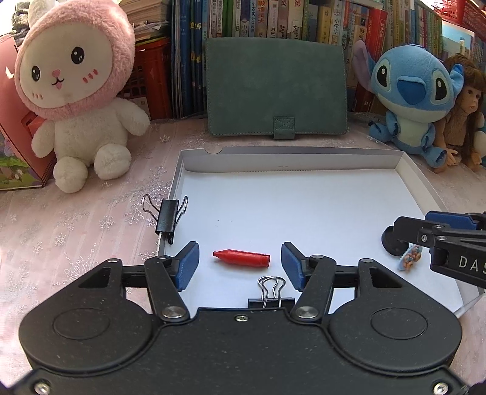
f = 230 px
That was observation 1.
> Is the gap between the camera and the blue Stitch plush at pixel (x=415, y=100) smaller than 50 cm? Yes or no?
yes
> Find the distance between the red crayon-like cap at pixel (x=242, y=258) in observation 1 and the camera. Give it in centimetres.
roughly 17.6 cm
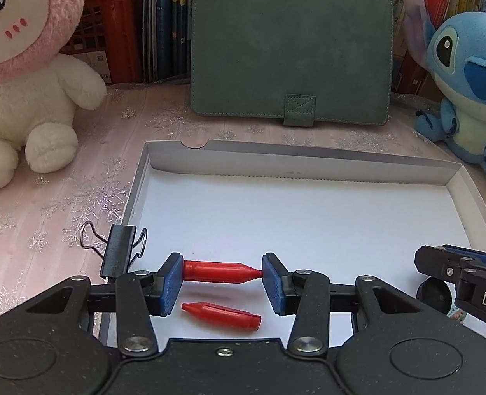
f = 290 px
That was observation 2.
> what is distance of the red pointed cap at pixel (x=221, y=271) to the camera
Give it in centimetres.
roughly 16.3 cm
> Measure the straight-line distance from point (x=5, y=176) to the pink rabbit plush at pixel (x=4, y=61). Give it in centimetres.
roughly 10.2 cm
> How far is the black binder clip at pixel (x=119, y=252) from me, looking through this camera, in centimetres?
roughly 14.7 cm
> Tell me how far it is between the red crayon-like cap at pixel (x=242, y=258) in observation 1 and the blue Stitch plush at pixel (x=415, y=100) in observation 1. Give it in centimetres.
roughly 31.9 cm
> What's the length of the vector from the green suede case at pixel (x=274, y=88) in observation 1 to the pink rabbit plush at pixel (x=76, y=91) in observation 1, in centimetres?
roughly 25.7 cm
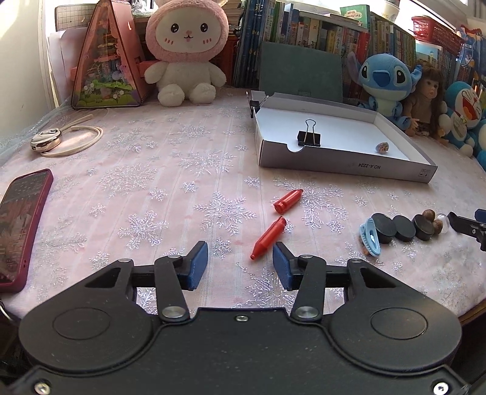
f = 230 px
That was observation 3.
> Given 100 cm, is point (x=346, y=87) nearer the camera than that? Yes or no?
yes
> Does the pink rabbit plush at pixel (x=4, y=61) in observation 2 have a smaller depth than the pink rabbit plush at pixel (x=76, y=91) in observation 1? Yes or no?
yes
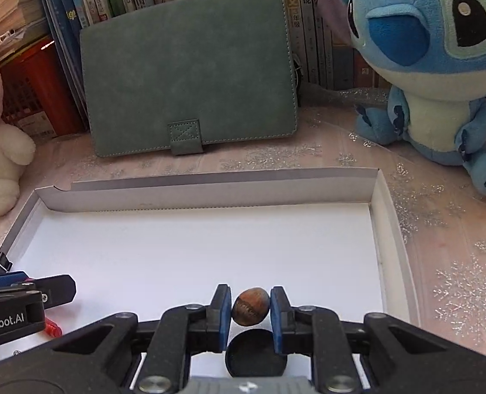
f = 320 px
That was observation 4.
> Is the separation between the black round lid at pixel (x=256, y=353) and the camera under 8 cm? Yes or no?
no
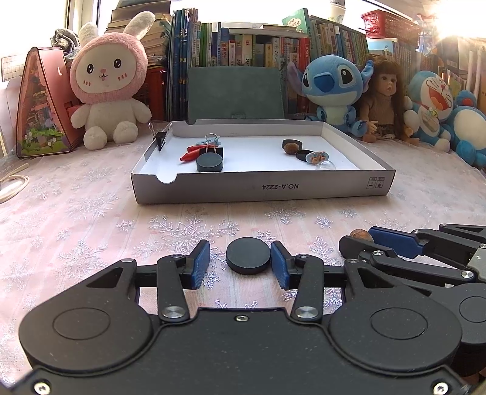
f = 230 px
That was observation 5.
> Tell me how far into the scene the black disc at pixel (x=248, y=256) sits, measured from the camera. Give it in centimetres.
roughly 15.6 cm
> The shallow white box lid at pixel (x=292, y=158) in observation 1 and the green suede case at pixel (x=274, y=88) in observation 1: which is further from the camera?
the green suede case
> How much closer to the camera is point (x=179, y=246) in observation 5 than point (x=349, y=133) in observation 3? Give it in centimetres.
20.7 cm
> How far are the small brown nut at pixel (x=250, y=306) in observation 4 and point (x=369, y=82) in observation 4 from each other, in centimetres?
roughly 28.5 cm
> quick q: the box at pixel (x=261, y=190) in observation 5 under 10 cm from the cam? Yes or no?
no
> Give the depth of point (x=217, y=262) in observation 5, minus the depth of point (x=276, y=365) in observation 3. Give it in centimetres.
12.1 cm
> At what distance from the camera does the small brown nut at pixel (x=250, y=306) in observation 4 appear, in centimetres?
roughly 12.5 cm
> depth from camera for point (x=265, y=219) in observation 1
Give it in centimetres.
roughly 21.5 cm
